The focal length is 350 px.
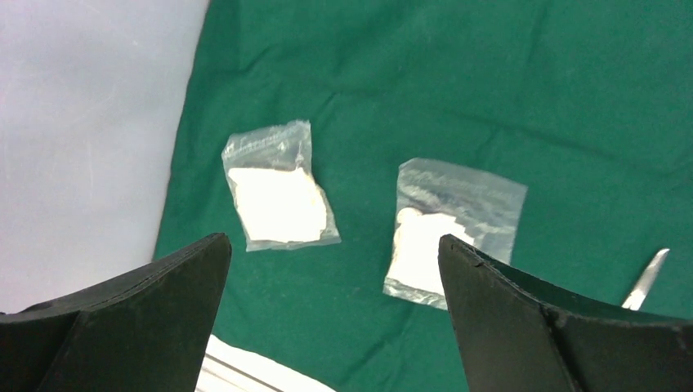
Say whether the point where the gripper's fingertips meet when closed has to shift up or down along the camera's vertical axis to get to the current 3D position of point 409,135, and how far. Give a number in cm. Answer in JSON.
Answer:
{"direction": "up", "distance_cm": 7.3}

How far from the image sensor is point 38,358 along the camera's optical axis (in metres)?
0.058

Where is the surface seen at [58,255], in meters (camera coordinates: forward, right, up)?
(0.279, -0.228, -0.044)

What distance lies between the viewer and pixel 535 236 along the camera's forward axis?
0.295 metres

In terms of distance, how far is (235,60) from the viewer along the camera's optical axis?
0.338 metres

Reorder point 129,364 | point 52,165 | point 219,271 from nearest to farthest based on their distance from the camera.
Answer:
point 129,364 → point 219,271 → point 52,165

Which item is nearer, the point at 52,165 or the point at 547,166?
the point at 52,165

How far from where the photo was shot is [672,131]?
0.261 meters

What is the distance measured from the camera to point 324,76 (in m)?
0.320

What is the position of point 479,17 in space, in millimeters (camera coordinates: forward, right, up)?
(282, 108, 147)

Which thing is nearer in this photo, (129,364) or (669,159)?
(129,364)

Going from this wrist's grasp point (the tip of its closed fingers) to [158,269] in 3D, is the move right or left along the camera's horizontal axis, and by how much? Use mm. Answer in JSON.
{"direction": "left", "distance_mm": 49}

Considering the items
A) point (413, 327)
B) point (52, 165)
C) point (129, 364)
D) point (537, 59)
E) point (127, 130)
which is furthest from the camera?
point (413, 327)

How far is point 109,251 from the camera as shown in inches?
13.09

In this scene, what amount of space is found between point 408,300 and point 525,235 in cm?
11.8

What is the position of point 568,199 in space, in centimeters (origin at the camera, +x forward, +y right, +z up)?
(28.5, 18.2, 0.1)

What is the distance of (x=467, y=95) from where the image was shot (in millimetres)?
293

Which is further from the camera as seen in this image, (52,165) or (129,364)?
(52,165)

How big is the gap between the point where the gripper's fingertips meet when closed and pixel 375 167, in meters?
0.181

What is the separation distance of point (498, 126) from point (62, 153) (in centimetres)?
33.3

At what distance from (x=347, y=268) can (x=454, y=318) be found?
221mm

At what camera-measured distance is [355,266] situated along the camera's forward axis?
0.339 metres

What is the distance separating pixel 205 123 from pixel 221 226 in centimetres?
10.6

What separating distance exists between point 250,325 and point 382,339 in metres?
0.142

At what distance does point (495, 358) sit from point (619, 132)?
26.5 cm

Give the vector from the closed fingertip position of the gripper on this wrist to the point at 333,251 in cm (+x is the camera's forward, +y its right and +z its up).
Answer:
(19.4, -0.6, -3.3)

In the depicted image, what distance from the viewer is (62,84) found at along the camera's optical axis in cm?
23.6
